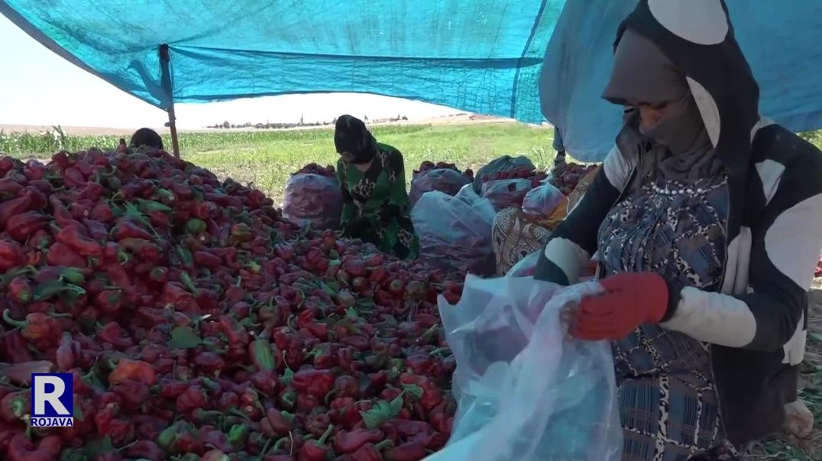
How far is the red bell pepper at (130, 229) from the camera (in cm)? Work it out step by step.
Edge pixels: (112, 234), (152, 235)
Physical span ≈ 11.7 cm
Span in pixels = √((152 - 112)² + (235 - 234)²) = 40 px
Focal length ≈ 670 px
Depth = focal length × physical span / span in pixels = 670 × 11.7 / 40 = 196.0 cm
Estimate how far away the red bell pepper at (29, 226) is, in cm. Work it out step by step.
Edge pixels: (12, 237), (46, 215)
Physical span ≈ 11.1 cm
Span in pixels = √((46 - 12)² + (237 - 215)²) = 40 px
Depth = focal length × physical span / span in pixels = 670 × 11.1 / 40 = 185.9 cm
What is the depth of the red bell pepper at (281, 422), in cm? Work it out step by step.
Edge pixels: (278, 410), (278, 434)
Physical span ≈ 5.5 cm
Span in pixels = 434 - 410 = 24 px
Depth = focal length × physical span / span in pixels = 670 × 5.5 / 24 = 153.5 cm
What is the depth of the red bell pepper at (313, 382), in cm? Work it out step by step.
Edge pixels: (291, 383), (333, 383)
Physical span ≈ 10.4 cm
Span in pixels = 333 - 291 = 42 px
Depth = focal length × physical span / span in pixels = 670 × 10.4 / 42 = 165.9 cm
